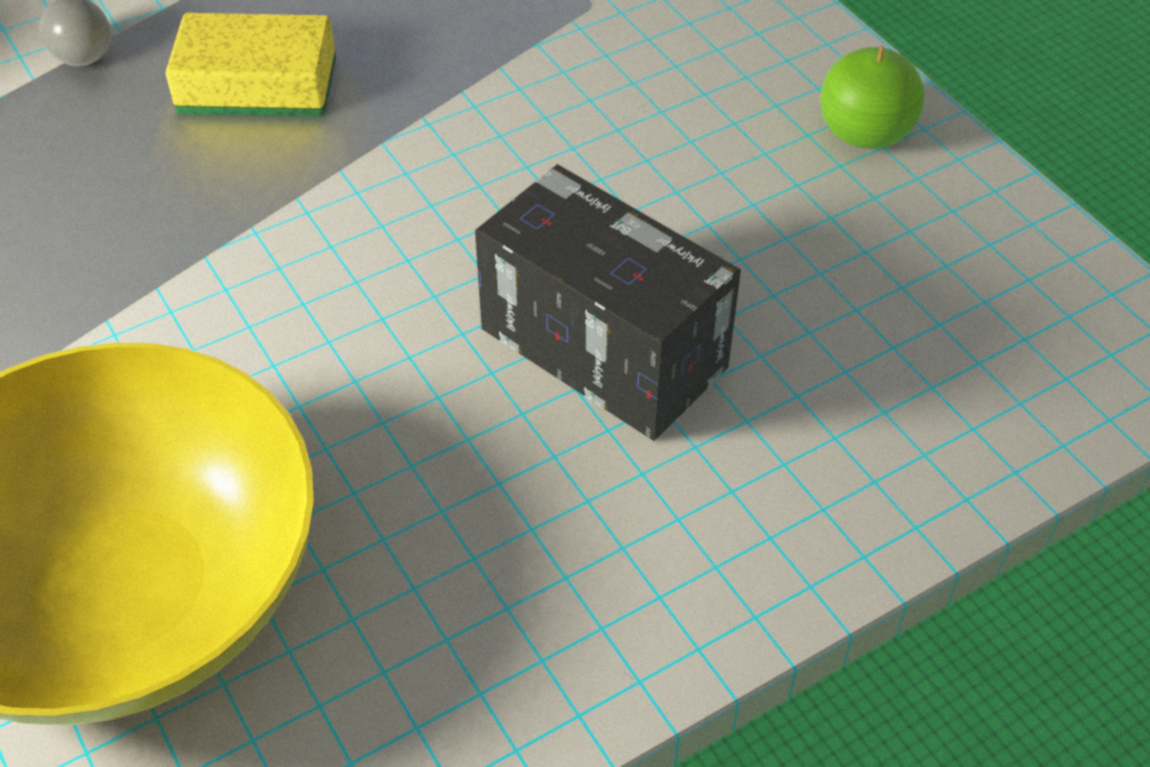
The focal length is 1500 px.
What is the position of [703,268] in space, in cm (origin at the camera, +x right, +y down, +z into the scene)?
(6.3, -5.6, 73.6)

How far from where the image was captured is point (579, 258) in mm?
741

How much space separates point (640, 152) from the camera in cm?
90.5

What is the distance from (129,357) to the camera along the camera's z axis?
727 millimetres

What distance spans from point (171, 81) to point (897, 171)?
44.1 centimetres

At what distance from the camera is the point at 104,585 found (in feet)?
2.314

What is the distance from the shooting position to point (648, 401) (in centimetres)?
74.4

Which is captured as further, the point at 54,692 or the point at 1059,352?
the point at 1059,352

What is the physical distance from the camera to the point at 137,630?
690mm

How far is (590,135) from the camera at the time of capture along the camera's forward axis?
2.999ft

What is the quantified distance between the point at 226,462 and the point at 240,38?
1.035ft

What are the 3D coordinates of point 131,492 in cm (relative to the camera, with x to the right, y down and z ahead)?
(-21.9, 5.4, 73.7)

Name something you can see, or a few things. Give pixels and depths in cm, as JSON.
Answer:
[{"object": "bowl", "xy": [138, 526], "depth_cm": 72.6}, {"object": "box", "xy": [606, 299], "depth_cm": 72.3}]

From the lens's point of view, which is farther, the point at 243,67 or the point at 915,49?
the point at 915,49

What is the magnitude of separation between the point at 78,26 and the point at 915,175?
51.9 cm

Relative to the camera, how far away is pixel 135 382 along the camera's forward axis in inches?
28.93

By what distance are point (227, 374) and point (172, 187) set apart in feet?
0.697

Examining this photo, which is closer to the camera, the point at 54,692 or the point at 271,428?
the point at 54,692
